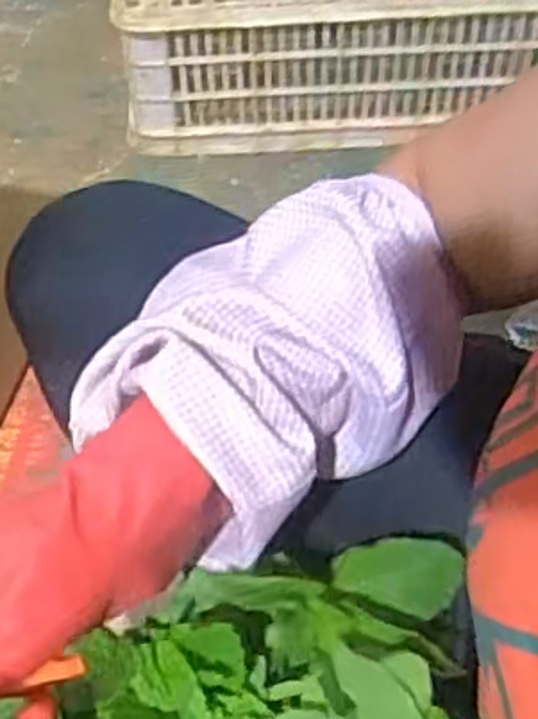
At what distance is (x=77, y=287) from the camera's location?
0.52 m

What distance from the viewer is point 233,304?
0.39m

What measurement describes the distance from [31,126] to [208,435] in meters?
0.89

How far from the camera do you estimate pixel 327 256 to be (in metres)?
0.41

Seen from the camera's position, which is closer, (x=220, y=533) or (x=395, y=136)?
(x=220, y=533)

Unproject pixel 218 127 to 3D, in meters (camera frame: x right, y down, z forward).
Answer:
(-0.056, -0.257, 1.118)

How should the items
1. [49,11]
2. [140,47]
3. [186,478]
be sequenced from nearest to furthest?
[186,478]
[140,47]
[49,11]

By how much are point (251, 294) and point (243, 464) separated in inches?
2.69

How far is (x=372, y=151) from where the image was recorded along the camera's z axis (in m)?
1.13

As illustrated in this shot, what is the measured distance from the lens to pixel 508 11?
1024 mm

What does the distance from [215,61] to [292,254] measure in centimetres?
69.6

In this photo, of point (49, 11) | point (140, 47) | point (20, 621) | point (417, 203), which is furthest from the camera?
point (49, 11)

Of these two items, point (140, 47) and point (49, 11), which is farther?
point (49, 11)

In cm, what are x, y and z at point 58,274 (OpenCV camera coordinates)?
(-10.9, -4.4, 51.6)

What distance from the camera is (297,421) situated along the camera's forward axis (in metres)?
0.38

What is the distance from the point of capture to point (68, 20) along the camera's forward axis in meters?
1.27

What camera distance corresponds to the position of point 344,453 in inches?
17.68

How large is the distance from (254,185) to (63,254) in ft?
2.01

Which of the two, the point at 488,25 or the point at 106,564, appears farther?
the point at 488,25

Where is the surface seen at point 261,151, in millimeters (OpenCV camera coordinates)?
(-8, -231, 1117)

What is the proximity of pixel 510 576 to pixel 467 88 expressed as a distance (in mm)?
885

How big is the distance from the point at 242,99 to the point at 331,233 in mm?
746

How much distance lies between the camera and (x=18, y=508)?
1.173 ft
